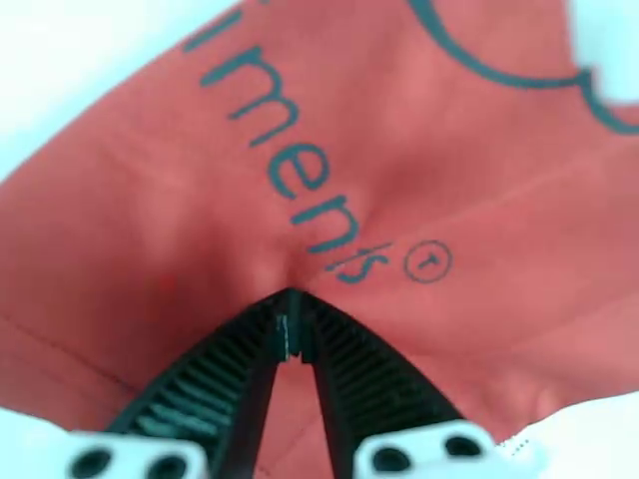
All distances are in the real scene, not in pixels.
**Question:** Please estimate how far point (540, 311) lies from point (552, 204).
**Answer:** about 3.8 cm

**Question:** I'd like to know which is nearer the camera: point (540, 311) or point (470, 157).
**Answer:** point (470, 157)

**Question:** Which of these two is further from the camera: point (376, 280), point (209, 100)?
**Answer:** point (376, 280)

**Question:** What's the camera's distance to point (552, 204)?
**Answer:** about 13.3 cm

**Question:** Need the closer of point (631, 453) and point (466, 456) to the camera.
**Answer:** point (466, 456)

**Question:** Point (466, 456) to point (631, 453), how far?
**Answer:** about 14.5 cm

**Question:** For the log: distance between point (209, 100) and point (470, 157)?
**Answer:** about 7.0 cm

